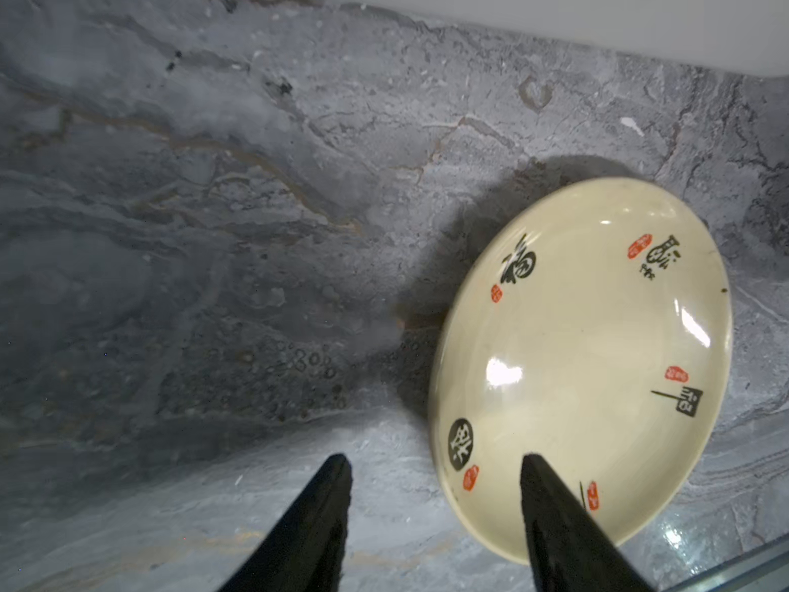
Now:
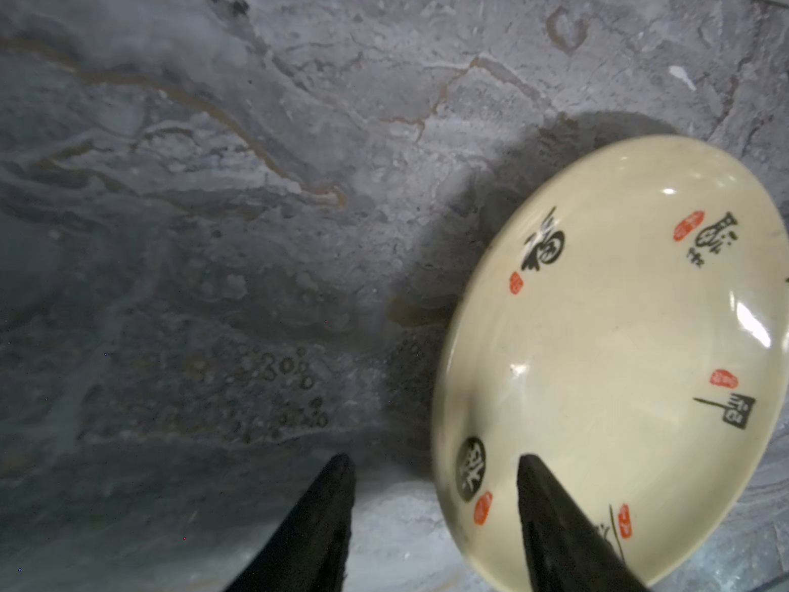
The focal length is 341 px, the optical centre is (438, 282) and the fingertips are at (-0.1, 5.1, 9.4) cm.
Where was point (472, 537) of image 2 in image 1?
[463, 501]
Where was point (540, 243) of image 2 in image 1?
[516, 261]
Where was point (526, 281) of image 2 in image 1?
[505, 291]
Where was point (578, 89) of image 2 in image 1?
[546, 138]
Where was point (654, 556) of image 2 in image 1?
[617, 525]
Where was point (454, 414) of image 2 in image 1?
[447, 401]
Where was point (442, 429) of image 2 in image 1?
[437, 414]
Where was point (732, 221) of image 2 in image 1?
[674, 242]
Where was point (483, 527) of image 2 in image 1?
[471, 493]
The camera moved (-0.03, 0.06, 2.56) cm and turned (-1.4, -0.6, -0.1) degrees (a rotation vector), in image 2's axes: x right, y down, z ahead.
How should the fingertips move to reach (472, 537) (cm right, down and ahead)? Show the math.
In image 1: (463, 501)
Lens distortion: small
With the camera's turn undone = (463, 501) rotated by (1.4, 0.6, 0.1) degrees = (466, 490)
Disparity in y = 490 - 537 = -47 px
Pixels from centre = 490 - 282 = 208 px
Depth = (focal length × move down - pixels from centre × move ahead) / disparity = (341 × 0.06 - 208 × 2.56) / (-47) = (20.46 - 532.48) / (-47) = -512.02 / (-47) = 10.9 cm
Right of the camera ≈ 1.1 cm
Down from the camera ≈ 7.6 cm
Offset = (right, down, depth) - fingertips = (1.1, 7.6, 10.9) - (-0.1, 5.1, 9.4) = (1.2, 2.5, 1.5) cm
Between the fingers? no
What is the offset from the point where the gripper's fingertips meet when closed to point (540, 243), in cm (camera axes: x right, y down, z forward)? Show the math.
In image 1: (516, 261)
Lens distortion: small
With the camera's turn undone = (516, 261) rotated by (1.4, 0.6, 0.1) degrees = (520, 253)
Disparity in x = 520 - 540 = -20 px
Pixels from centre = 520 - 438 = 82 px
Depth = (focal length × move right - pixels from centre × move ahead) / disparity = (341 × (-0.03) - 82 × 2.56) / (-20) = (-10.23 - 209.92) / (-20) = -220.15 / (-20) = 11.0 cm
Right of the camera = (x - centre x) × depth / focal length = (540 - 438) × 11.0 / 341 = 3.3 cm
Down from the camera = (y - centre y) × depth / focal length = (243 - 282) × 11.0 / 341 = -1.3 cm
Offset = (right, down, depth) - fingertips = (3.3, -1.3, 11.0) - (-0.1, 5.1, 9.4) = (3.4, -6.4, 1.6) cm
Between the fingers? no
